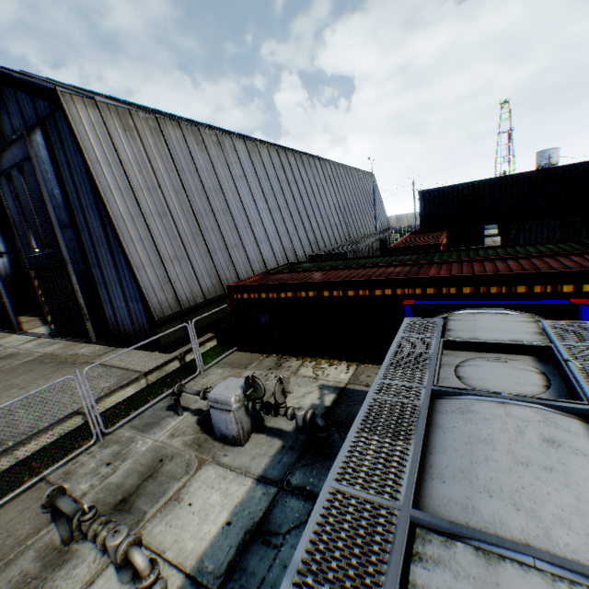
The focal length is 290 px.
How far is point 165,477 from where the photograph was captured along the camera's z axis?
261 inches

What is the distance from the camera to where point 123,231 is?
12227 millimetres

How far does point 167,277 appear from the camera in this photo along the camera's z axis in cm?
1341

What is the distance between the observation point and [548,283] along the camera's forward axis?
7184mm

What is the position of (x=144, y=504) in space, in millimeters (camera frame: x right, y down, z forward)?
(-3045, 4282, 5996)

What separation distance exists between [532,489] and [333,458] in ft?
16.1

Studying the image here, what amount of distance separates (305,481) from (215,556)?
1.94 meters

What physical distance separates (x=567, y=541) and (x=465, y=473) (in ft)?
2.05

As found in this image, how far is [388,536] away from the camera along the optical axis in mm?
1926

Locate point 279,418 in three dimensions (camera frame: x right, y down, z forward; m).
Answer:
(-0.41, 3.38, 8.04)

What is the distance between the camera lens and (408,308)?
619cm

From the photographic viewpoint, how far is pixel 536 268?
8.03 metres

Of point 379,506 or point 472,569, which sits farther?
point 379,506

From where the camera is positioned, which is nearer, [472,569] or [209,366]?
[472,569]

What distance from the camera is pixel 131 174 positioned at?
13125 millimetres

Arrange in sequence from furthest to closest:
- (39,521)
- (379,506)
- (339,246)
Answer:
(339,246), (39,521), (379,506)

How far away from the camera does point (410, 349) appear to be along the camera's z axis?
4.39 meters

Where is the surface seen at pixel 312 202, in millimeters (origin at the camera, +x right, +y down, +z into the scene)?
(1705, -8701, 27984)

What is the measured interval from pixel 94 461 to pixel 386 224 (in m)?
50.1

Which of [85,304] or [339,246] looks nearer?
[85,304]

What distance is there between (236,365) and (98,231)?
28.8 feet

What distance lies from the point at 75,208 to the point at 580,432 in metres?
17.5

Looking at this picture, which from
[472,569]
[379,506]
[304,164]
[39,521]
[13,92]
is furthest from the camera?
[304,164]
